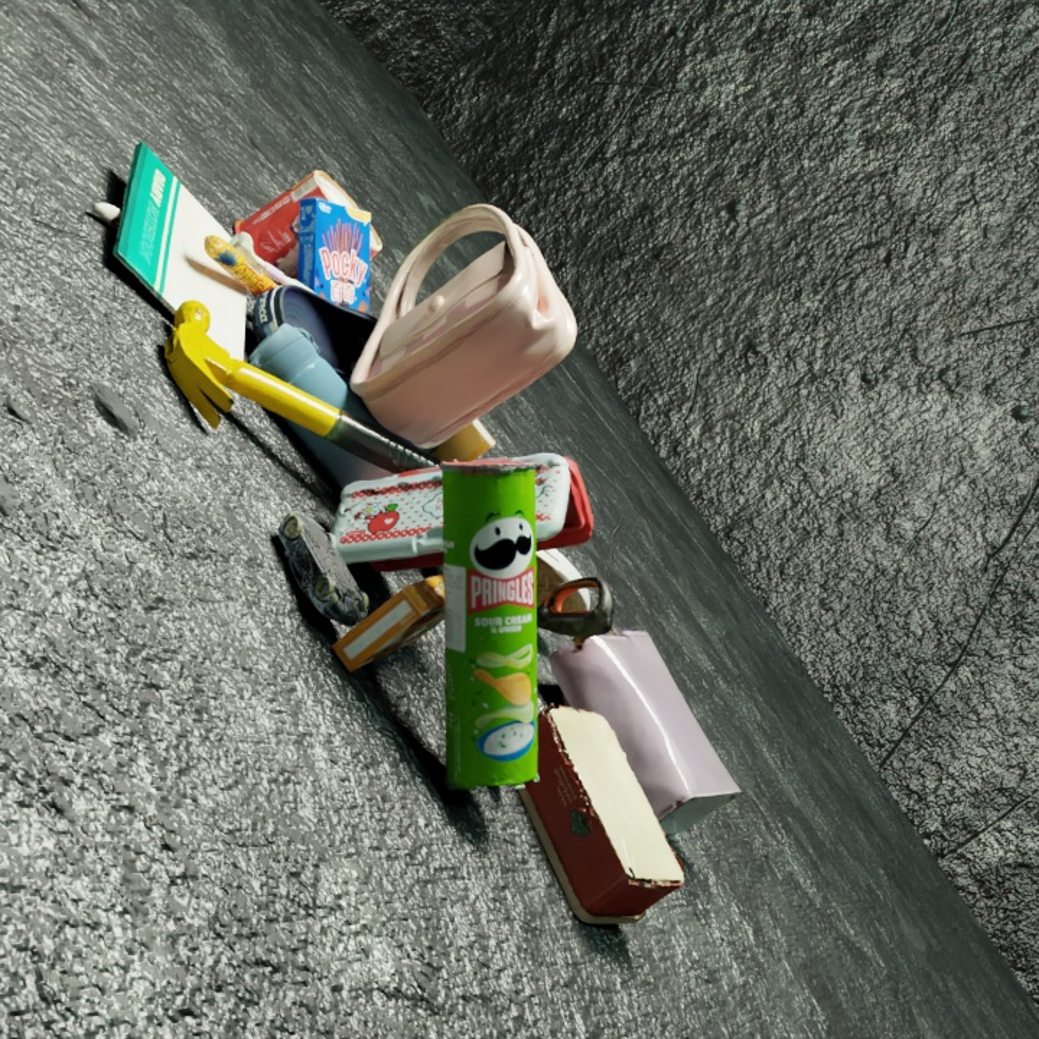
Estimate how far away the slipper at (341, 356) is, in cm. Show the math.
Edges: (250, 312), (412, 445)
Physical size across the line of sight ≈ 20.3 cm
Size in the image = √((412 - 250)² + (445 - 312)²) = 210 px
Focal length ≈ 1320 px
Distance from the camera = focal length · physical size / size in the image = 1320 · 20.3 / 210 = 127.6 cm
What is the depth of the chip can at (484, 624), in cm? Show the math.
Edges: (486, 462), (490, 786)
Physical size across the line of sight ≈ 23.5 cm
Size in the image = √((490 - 486)² + (786 - 462)²) = 324 px
Distance from the camera = focal length · physical size / size in the image = 1320 · 23.5 / 324 = 95.7 cm
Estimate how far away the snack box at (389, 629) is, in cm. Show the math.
Edges: (338, 659), (444, 589)
Physical size across the line of sight ≈ 9.7 cm
Size in the image = √((444 - 338)² + (659 - 589)²) = 127 px
Distance from the camera = focal length · physical size / size in the image = 1320 · 9.7 / 127 = 100.8 cm
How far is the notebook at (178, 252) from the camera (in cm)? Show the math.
Edges: (140, 144), (243, 357)
Physical size across the line of sight ≈ 20.9 cm
Size in the image = √((243 - 140)² + (357 - 144)²) = 237 px
Distance from the camera = focal length · physical size / size in the image = 1320 · 20.9 / 237 = 116.4 cm
